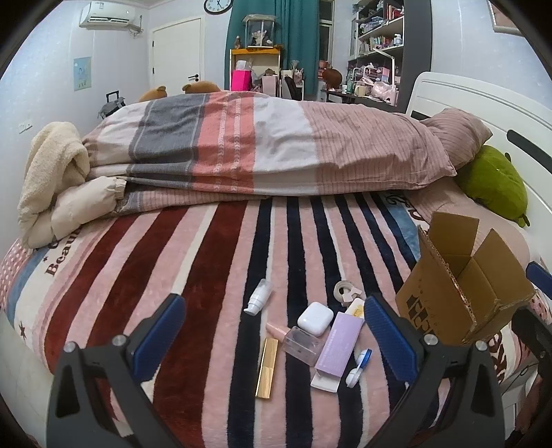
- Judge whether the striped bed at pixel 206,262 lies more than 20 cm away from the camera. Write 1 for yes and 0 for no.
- 1
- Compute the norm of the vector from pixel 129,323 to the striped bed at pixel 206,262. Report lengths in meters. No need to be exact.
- 0.19 m
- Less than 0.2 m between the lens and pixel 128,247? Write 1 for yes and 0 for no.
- 0
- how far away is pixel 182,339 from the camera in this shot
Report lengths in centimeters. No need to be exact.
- 26 cm
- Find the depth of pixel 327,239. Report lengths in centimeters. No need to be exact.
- 45 cm
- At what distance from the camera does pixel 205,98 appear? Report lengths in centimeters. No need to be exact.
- 54 cm
